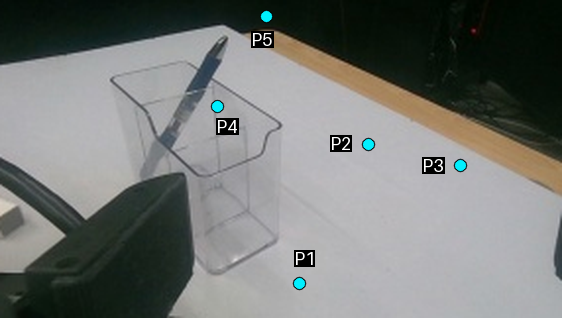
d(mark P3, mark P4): 25 cm.
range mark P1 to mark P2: 20 cm.
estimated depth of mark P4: 33 cm.
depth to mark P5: 141 cm.
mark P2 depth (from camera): 45 cm.
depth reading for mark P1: 29 cm.
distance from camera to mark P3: 42 cm.
